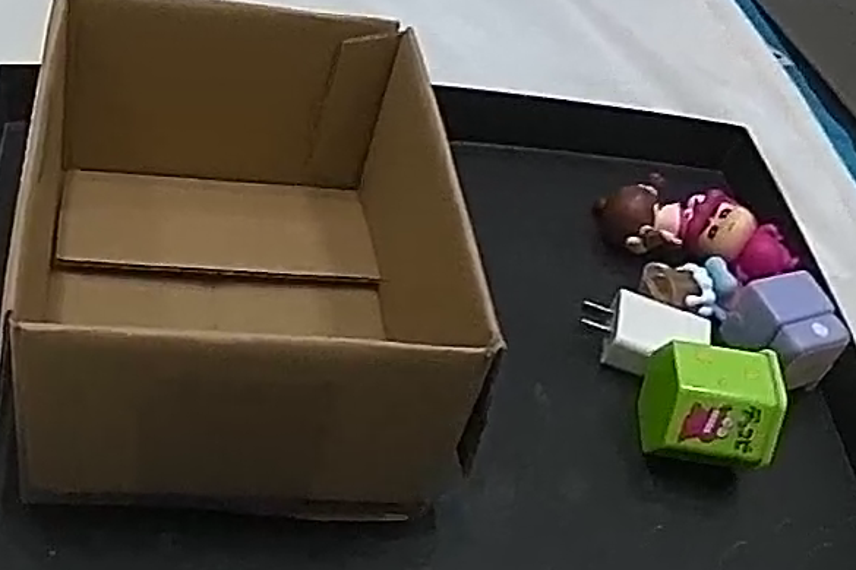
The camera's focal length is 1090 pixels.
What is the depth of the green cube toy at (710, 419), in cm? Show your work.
True span ≈ 4.6 cm
Edges: (706, 459), (720, 347)
Apparent span = sqrt((720 - 706)^2 + (459 - 347)^2) = 113 px
Depth = focal length * true span / apparent span = 1090 * 4.6 / 113 = 44.4 cm
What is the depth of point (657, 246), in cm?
50.6
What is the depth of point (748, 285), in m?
0.463
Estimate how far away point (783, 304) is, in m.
0.457
